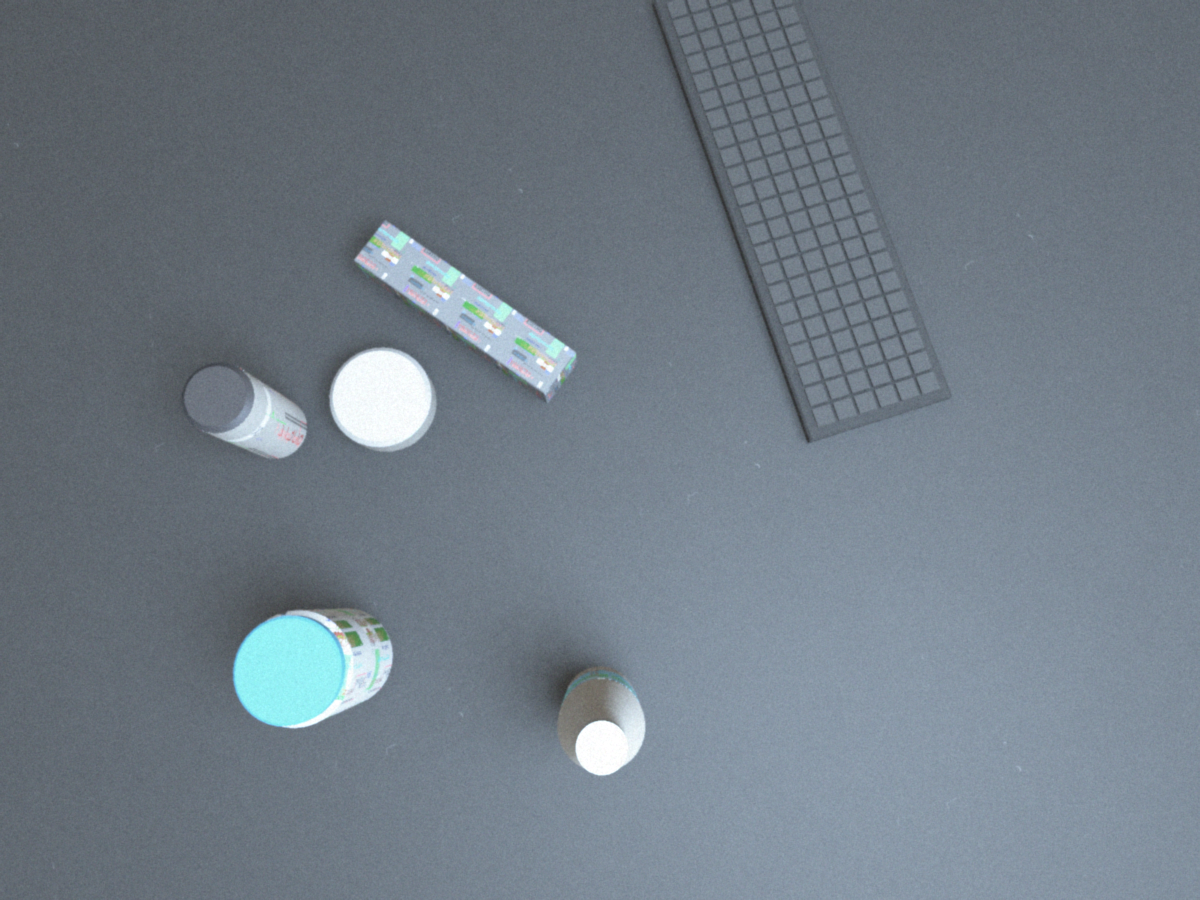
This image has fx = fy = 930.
* **required jaw opening for the box:** 5 centimetres
* **the can at (243, 411) camera depth:** 67 centimetres
* **viewer distance to the box:** 78 centimetres
* **the can at (243, 411) physical width:** 5 centimetres
* **the box at (466, 311) / the can at (243, 411) distance:** 20 centimetres
